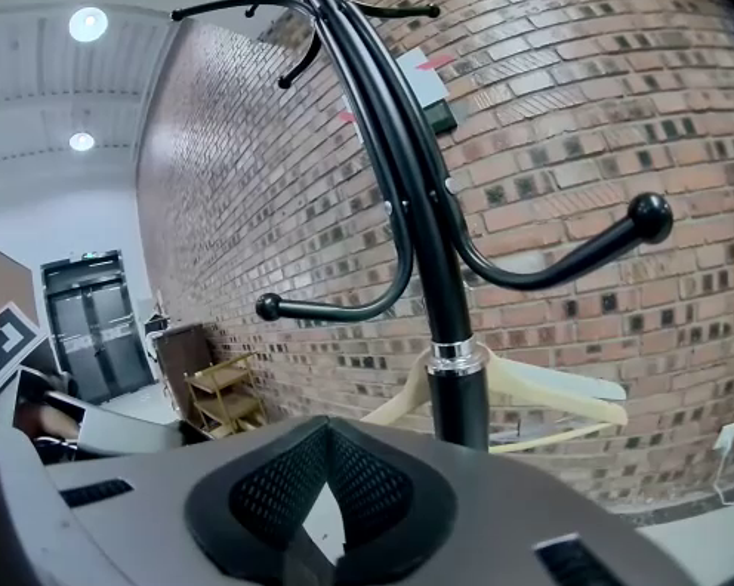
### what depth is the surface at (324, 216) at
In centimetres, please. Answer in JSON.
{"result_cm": 81.3}

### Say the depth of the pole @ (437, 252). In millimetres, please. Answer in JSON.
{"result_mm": 162}

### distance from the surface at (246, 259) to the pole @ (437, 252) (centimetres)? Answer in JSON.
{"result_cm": 125.0}

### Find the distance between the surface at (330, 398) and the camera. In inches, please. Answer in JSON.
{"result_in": 39.0}

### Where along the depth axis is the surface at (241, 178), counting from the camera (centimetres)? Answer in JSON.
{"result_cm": 105.1}

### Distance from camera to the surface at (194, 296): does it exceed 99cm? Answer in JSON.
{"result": true}

